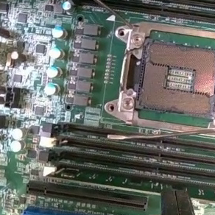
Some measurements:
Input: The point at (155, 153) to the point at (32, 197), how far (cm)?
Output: 10.1
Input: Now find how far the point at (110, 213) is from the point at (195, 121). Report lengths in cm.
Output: 9.5
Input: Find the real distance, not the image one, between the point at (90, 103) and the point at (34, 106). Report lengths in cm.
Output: 4.3
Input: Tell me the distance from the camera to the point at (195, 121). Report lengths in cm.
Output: 20.6
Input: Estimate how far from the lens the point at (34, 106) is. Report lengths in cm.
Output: 22.9
